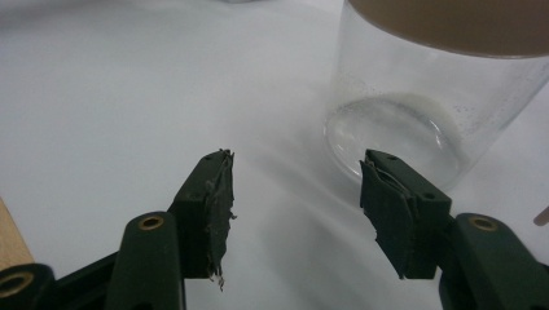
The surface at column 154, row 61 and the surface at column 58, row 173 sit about 110 mm from each other.
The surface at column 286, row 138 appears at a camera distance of 163 mm.
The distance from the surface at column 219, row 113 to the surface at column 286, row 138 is 47 mm.
